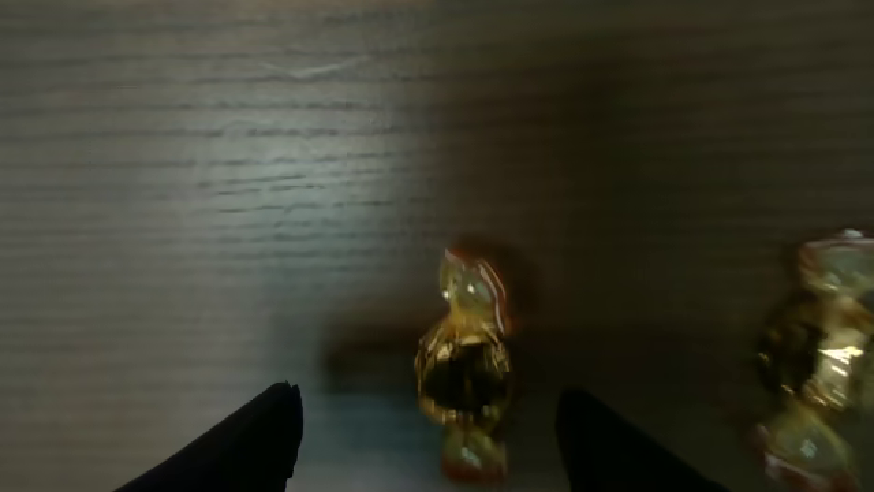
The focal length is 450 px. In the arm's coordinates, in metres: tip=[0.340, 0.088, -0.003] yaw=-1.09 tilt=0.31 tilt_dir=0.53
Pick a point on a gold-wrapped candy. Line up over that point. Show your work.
Gold-wrapped candy: at (466, 362)
Spot straight below the gripper: (436, 387)
Error right in the image ≈ 0.007 m
Error up in the image ≈ 0.007 m
Image right, in the arm's axes = (cos(yaw), sin(yaw)) = (cos(-1.09), sin(-1.09)) = (0.462, -0.887)
Image up, in the arm's axes = (-sin(yaw), cos(yaw)) = (0.887, 0.462)
Move = error right × image right + error up × image up = 0.007 × (0.462, -0.887) + 0.007 × (0.887, 0.462) = (0.009, -0.003) m
New position = tip + move = (0.340, 0.088) + (0.009, -0.003) = (0.349, 0.085) m
Distance to move = √(0.009² + (-0.003)²) = 0.009 m
Lined up before moving (within 0.02 m)? 0.009 < 0.02, so yes
